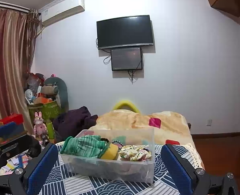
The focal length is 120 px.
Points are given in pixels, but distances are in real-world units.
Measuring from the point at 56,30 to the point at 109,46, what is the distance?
1.056 m

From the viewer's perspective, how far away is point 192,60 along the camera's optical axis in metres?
1.401

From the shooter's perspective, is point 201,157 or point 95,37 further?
point 95,37

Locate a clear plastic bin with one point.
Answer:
(138, 170)

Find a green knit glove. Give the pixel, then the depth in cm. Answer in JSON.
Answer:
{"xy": [84, 145], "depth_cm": 29.1}

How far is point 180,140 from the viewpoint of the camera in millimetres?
622

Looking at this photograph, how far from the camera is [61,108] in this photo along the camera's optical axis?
170.7 centimetres

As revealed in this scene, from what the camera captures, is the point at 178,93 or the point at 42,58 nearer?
the point at 178,93

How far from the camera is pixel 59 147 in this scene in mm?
451

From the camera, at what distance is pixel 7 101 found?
124.1 centimetres

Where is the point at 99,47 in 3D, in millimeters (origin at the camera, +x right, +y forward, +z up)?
(-269, 1572, 675)

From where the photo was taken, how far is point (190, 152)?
31.9cm

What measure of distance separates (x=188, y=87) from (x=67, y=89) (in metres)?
1.777

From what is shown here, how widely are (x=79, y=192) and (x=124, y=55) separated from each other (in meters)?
1.507

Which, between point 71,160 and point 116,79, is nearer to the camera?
point 71,160

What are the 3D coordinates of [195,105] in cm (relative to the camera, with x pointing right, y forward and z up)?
(105.0, 149.4, -8.3)

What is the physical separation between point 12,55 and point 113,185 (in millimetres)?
2137

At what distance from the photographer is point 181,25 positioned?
1.335 m

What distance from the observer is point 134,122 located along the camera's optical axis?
0.843 metres
